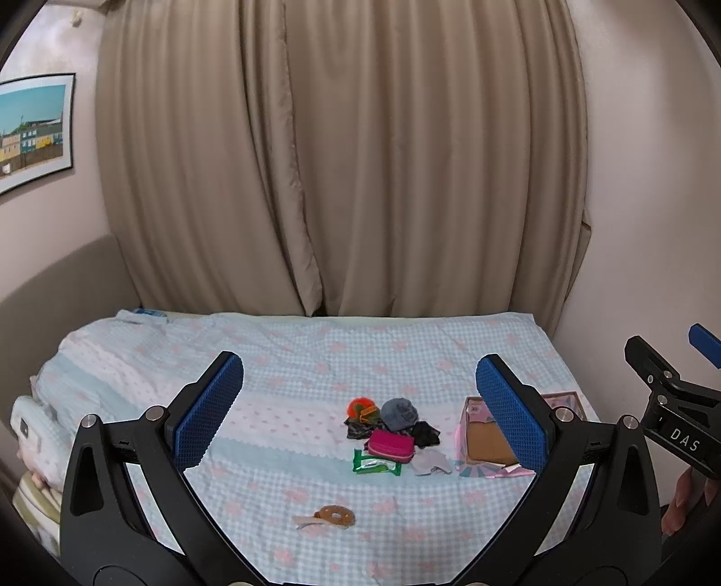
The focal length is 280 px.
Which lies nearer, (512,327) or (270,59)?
(270,59)

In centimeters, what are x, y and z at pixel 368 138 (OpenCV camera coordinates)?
(2.7, -44.1, 78.7)

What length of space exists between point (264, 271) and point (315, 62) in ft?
2.666

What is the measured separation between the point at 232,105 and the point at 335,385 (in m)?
0.996

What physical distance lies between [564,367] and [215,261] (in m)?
1.376

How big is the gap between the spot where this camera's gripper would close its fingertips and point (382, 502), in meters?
0.538

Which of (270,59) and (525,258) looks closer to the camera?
(270,59)

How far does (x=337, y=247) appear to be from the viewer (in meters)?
1.044

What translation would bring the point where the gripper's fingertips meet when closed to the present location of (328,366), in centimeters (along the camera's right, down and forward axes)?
(-9.7, 23.6, 71.1)

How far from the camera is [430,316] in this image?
3.725 feet

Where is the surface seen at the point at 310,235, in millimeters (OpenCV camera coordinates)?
(-183, -163, 1009)

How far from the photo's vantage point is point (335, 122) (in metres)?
0.858

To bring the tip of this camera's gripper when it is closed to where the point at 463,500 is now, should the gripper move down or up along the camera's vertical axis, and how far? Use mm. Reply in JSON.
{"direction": "down", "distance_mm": 436}

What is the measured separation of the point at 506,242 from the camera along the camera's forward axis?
3.088 ft

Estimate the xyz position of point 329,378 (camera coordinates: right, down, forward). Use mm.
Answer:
(-92, 297, 797)

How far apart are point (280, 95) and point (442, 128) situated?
542 mm

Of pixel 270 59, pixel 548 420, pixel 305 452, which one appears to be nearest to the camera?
pixel 548 420

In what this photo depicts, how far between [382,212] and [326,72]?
0.559 metres

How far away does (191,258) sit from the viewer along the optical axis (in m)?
1.044

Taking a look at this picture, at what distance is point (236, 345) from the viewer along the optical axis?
0.925 metres

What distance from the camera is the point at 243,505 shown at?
0.414 metres

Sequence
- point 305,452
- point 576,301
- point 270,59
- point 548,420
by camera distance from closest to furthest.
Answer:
point 548,420, point 305,452, point 270,59, point 576,301

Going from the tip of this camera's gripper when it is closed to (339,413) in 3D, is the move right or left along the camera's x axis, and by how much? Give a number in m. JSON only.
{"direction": "left", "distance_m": 0.055}

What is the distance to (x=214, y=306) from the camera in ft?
3.764

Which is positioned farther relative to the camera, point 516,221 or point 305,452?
point 516,221

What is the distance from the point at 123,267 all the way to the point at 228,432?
106.5 cm

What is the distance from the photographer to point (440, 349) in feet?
2.803
